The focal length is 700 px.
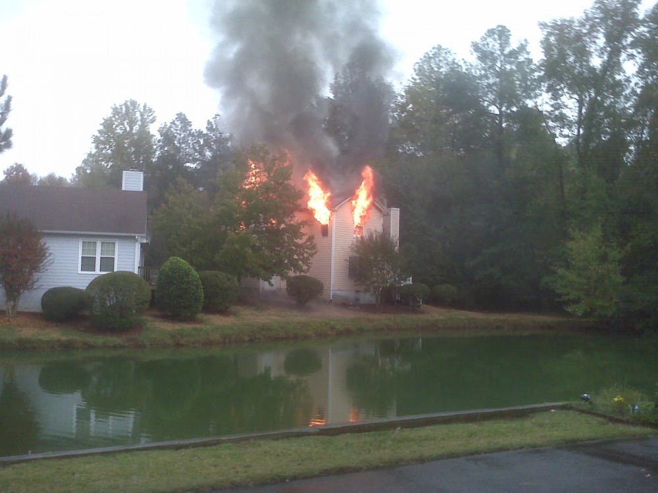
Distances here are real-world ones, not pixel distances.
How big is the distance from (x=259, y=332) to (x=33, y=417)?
14912mm

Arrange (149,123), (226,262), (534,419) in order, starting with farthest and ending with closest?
(149,123)
(226,262)
(534,419)

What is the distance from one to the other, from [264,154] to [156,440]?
79.6 feet

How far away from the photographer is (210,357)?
67.6 feet

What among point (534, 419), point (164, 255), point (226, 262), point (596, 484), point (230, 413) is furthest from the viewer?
point (164, 255)

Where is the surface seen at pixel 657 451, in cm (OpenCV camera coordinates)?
(379, 238, 805)

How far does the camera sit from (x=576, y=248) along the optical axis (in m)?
31.8

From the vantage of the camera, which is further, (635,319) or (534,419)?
(635,319)

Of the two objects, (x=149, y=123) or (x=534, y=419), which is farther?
(x=149, y=123)

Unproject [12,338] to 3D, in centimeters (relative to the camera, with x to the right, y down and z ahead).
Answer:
(-958, 278, 2109)

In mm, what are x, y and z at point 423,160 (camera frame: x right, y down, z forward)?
(6312, -5740, 46531)

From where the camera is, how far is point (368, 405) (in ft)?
42.9

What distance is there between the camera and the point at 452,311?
123 ft

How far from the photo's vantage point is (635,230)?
33125 millimetres

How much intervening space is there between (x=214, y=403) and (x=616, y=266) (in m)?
23.9

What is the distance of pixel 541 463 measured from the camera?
7586 mm

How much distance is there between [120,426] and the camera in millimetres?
10836

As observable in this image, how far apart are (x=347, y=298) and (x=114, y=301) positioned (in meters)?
15.9

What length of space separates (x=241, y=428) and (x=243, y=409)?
1946 mm

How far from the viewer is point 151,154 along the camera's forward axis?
53844 millimetres

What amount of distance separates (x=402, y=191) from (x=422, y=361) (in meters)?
24.2

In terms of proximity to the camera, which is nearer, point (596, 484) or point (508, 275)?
point (596, 484)

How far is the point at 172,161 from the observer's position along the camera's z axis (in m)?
48.3
